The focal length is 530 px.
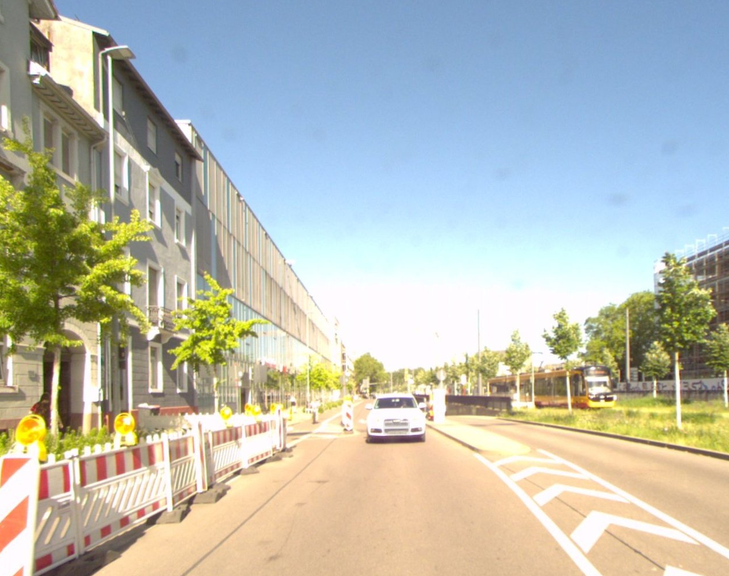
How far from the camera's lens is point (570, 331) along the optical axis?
26406 mm

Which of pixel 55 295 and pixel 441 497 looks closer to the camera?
pixel 441 497

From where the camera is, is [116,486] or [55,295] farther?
[55,295]

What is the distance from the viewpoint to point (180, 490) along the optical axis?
7172mm

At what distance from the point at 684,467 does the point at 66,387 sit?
64.5 ft

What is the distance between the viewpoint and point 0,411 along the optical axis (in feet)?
48.7

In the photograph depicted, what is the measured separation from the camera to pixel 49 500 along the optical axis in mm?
4242

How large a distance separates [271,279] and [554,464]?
45.3m

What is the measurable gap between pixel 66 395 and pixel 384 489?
15211 mm

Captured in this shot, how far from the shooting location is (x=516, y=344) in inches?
1459

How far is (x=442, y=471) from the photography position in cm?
1045

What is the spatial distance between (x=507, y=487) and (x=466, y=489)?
0.70 meters

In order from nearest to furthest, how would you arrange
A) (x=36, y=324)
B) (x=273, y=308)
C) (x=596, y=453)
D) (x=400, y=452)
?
(x=36, y=324) < (x=596, y=453) < (x=400, y=452) < (x=273, y=308)

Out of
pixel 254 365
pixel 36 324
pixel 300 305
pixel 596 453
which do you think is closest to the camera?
pixel 36 324

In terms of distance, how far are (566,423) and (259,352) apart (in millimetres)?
30829

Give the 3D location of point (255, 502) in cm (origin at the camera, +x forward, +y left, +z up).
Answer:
(811, 175, -343)

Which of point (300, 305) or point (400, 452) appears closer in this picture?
point (400, 452)

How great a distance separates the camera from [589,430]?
59.2ft

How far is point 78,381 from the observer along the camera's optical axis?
19.4 meters

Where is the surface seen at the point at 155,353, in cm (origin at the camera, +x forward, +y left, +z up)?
(2570, 982, -318)

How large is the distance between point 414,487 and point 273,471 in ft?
13.5

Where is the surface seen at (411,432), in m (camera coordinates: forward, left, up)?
(16.64, -1.55, -4.68)

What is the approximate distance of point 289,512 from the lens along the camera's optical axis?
287 inches
